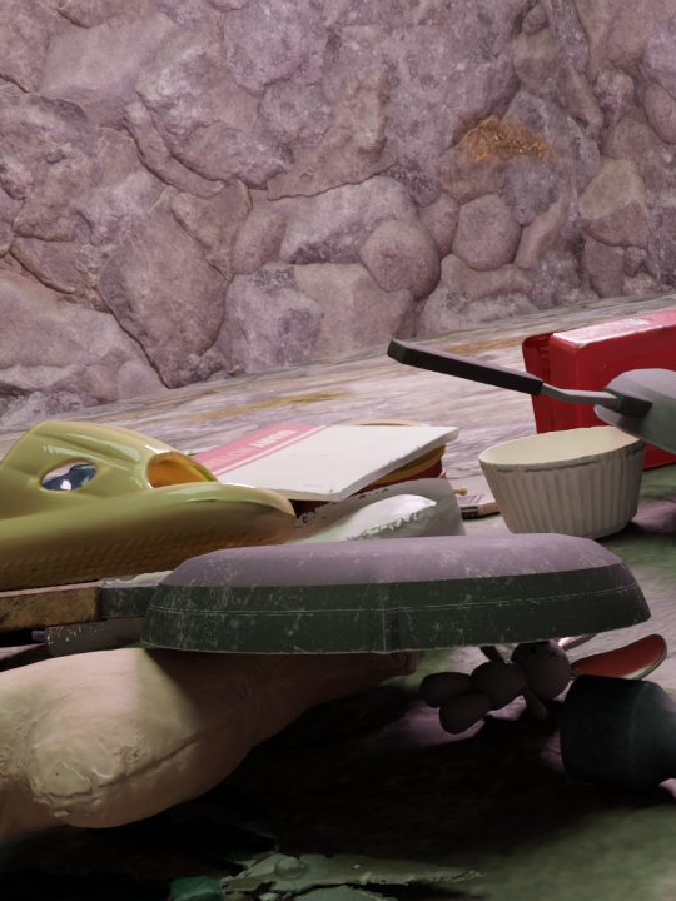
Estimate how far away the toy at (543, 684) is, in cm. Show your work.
Opposite edges: (420, 698), (666, 655)
Physical size parallel to the image plane ≈ 11.3 cm
Size in the image = √((666 − 420)² + (698 − 655)²) = 250 px
Focal length ≈ 1150 px
Distance = focal length × physical size / size in the image = 1150 × 11.3 / 250 = 52.0 cm
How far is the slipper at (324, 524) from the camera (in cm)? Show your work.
Opposite edges: (43, 638), (457, 498)
Physical size parallel to the image plane ≈ 24.9 cm
Size in the image = √((457 − 43)² + (638 − 498)²) = 437 px
Distance = focal length × physical size / size in the image = 1150 × 24.9 / 437 = 65.5 cm
